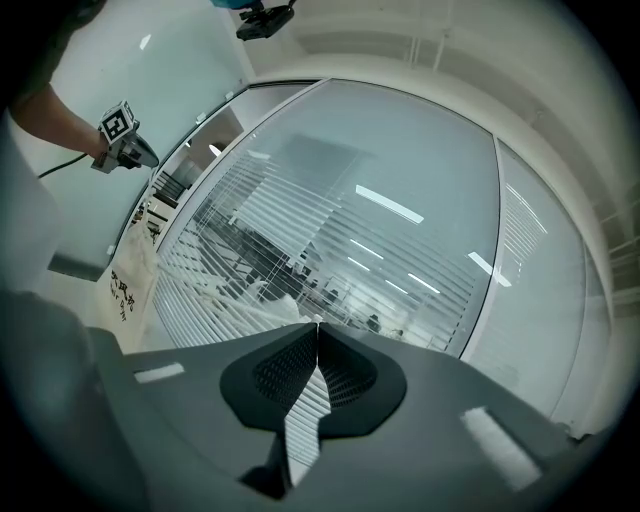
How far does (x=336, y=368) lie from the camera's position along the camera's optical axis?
8.0 centimetres

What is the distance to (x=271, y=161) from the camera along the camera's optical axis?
0.534 m

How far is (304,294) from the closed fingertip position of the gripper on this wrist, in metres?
0.278

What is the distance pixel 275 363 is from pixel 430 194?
553mm

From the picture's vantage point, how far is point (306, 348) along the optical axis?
8.8 cm

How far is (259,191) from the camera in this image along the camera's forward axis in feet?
1.630

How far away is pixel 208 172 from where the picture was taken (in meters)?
0.545

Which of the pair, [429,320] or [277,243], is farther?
[277,243]

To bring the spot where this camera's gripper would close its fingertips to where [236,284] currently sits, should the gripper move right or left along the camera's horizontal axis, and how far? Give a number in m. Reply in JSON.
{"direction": "left", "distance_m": 0.243}

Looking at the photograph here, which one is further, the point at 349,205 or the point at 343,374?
the point at 349,205

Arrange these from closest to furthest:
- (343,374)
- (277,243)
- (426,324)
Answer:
(343,374)
(426,324)
(277,243)

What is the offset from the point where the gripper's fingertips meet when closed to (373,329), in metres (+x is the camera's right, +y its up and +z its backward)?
(0.130, -0.130, -0.216)

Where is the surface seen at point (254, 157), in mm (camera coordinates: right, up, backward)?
(-285, 405, -558)

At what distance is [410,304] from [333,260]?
222mm

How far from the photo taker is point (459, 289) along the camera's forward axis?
307 mm

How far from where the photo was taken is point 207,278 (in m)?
0.425

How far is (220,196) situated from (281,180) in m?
0.268

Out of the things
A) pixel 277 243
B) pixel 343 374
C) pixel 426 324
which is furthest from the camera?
pixel 277 243

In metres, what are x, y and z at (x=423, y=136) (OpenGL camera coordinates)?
(0.444, 0.500, -0.485)

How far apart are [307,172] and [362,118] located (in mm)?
425

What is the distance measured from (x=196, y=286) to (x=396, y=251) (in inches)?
24.75

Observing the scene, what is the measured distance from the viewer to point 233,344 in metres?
0.065

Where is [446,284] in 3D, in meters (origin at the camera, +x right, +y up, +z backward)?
(0.322, -0.084, -0.319)

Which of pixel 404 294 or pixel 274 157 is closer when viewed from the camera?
pixel 404 294

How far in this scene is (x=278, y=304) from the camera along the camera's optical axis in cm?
37.6

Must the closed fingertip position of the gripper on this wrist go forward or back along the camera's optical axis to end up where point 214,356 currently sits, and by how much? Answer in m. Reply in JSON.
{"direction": "back", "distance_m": 0.054}

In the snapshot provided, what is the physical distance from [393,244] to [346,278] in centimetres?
15.4
